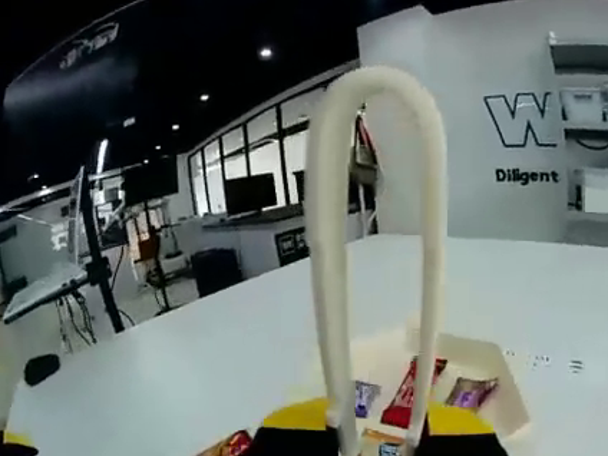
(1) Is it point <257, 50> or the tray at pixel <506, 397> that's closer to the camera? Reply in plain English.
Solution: It looks like the tray at pixel <506, 397> is nearer.
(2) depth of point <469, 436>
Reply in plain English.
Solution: Somewhere near 0.065 metres.
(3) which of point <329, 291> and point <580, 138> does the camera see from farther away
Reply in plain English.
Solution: It's point <580, 138>.
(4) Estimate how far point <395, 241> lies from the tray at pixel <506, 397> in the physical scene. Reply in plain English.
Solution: My estimate is 0.757 metres.
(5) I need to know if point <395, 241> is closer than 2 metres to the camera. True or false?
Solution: True
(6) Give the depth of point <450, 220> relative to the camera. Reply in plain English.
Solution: The depth is 2.319 metres.
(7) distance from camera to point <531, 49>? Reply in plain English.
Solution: It's roughly 1.546 metres from the lens.
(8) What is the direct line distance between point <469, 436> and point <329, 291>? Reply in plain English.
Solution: That's roughly 0.066 metres.
